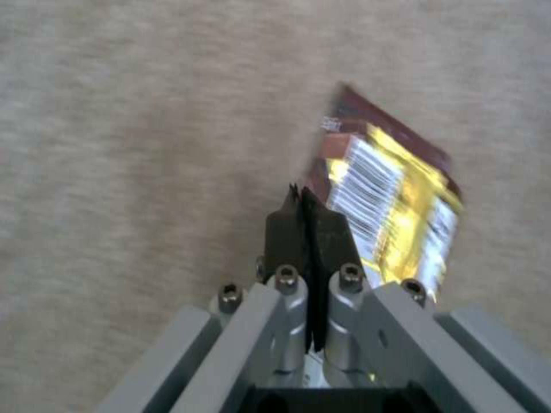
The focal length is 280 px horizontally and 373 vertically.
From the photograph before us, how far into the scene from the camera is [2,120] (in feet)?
0.342

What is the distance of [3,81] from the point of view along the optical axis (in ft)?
0.330
